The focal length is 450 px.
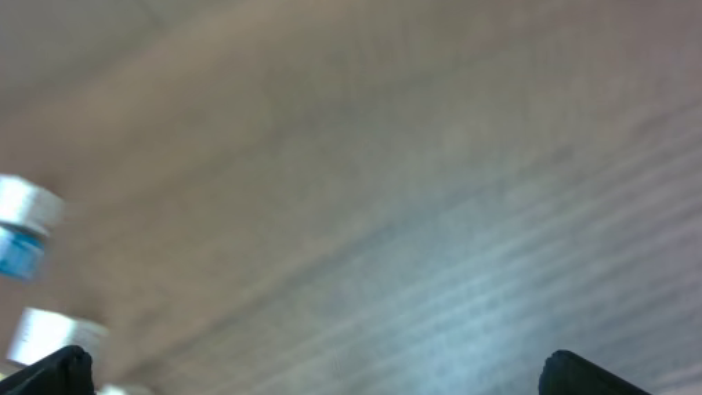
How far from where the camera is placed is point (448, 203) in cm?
26.0

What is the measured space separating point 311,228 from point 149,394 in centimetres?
13.5

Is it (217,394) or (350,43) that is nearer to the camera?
(217,394)

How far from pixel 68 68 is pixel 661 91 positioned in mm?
463

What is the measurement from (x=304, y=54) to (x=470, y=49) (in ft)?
0.395

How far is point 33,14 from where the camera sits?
13.98 inches

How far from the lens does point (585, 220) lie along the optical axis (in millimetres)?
237

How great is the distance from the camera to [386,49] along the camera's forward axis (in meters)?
0.321

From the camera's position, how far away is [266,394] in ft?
0.795

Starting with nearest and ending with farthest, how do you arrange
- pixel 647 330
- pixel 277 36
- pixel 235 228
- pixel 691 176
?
pixel 647 330 < pixel 691 176 < pixel 235 228 < pixel 277 36

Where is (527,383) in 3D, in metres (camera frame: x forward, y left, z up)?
(0.213, -0.083, -0.088)

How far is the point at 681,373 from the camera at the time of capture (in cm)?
20.0

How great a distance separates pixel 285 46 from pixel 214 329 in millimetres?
217

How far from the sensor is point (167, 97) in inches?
14.27

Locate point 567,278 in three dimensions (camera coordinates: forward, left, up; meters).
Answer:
(0.228, -0.107, -0.040)

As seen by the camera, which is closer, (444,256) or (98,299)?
(444,256)

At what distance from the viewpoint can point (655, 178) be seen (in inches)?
9.31

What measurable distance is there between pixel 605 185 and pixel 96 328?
0.313 metres

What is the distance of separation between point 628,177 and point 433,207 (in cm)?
10.1

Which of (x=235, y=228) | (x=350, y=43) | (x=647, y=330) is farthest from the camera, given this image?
(x=350, y=43)

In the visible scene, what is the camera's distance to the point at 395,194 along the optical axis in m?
0.272

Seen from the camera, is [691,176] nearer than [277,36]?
Yes

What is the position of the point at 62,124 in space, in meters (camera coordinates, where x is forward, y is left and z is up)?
(0.386, 0.257, 0.065)
